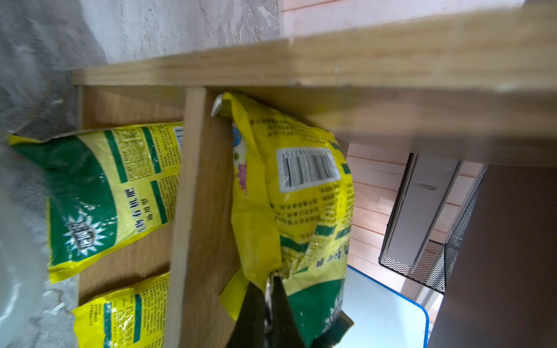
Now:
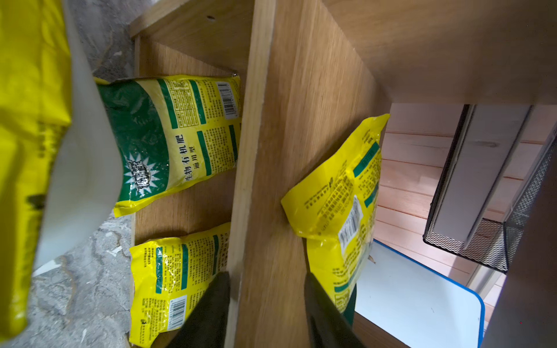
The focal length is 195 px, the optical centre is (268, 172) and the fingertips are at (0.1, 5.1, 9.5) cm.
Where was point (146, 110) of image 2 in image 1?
[89, 168]
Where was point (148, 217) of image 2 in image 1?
[95, 272]
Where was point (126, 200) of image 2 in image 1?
[66, 261]
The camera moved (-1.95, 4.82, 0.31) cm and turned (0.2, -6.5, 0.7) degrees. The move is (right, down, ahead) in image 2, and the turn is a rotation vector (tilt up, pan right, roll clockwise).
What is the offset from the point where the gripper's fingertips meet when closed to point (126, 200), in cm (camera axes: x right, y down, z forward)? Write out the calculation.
Match in image 1: (66, 261)
Lens distortion: small
With the camera's turn undone = (66, 261) rotated by (-0.2, 6.5, -0.7) degrees = (108, 255)
Shift in y = 255 - 200 = 55 px
Pixels from centre = 255 - 172 = 83 px
Depth = (focal length × move down - pixels from centre × move ahead) / shift = (195 × 4.82 - 83 × 0.31) / 55 = (939.9 - 25.73) / 55 = 914.17 / 55 = 16.6 cm
Right of the camera = (x - centre x) × depth / focal length = (126 - 268) × 16.6 / 195 = -12.1 cm
Down from the camera = (y - centre y) × depth / focal length = (200 - 172) × 16.6 / 195 = 2.4 cm
From the fingertips = (right, down, depth) - fingertips = (-12.1, 2.4, 16.6) - (0.1, 5.1, 9.5) = (-12.2, -2.7, 7.1) cm
Would closing now pinch that exact spot? no
